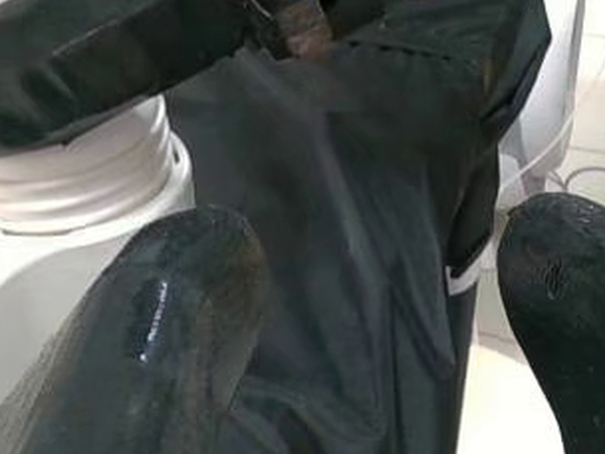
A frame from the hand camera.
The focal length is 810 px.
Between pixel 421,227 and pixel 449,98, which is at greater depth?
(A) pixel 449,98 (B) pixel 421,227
A
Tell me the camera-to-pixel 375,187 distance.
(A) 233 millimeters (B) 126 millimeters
A
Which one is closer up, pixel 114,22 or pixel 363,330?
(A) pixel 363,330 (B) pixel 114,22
B
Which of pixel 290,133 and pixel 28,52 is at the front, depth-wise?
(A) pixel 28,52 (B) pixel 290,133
A
